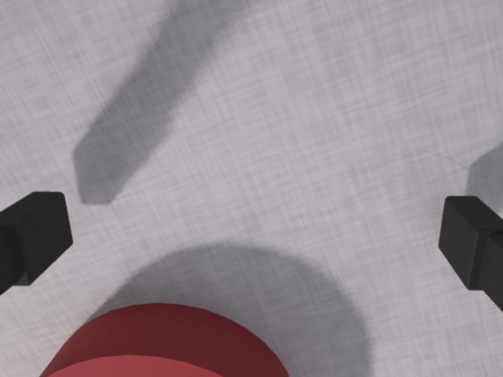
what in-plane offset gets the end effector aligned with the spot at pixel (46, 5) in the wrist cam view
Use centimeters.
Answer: left: 5.5 cm, up: 5.9 cm
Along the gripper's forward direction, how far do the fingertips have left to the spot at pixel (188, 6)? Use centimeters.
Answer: 0.8 cm
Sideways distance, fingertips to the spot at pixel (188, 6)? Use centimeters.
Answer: left: 1.7 cm
